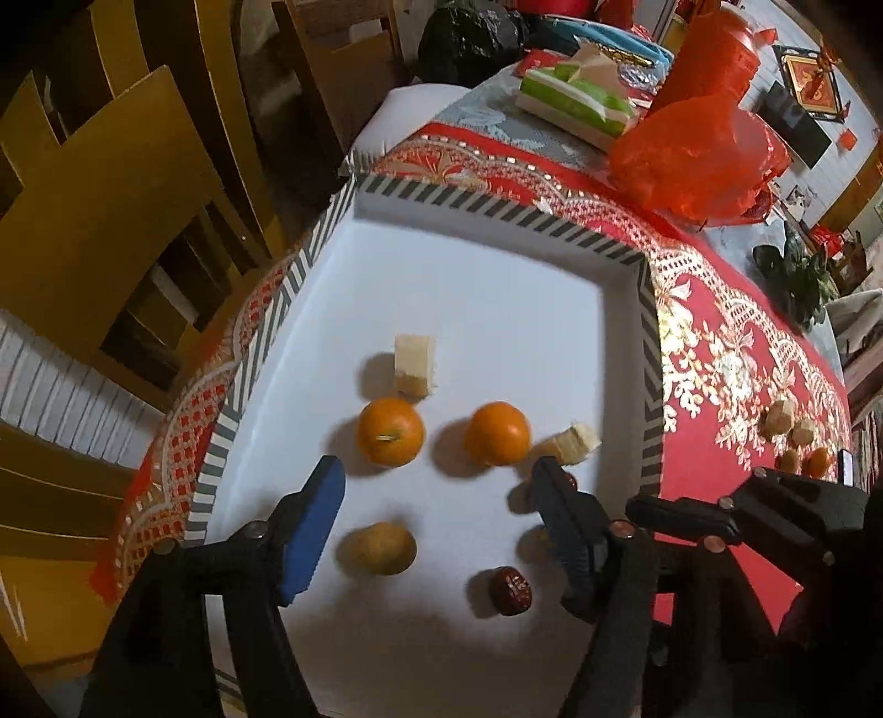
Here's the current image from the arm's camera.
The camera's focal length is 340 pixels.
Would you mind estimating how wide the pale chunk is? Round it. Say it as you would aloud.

Two centimetres

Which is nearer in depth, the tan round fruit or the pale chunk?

The tan round fruit

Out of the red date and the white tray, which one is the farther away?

The white tray

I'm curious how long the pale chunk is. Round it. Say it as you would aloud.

Three centimetres

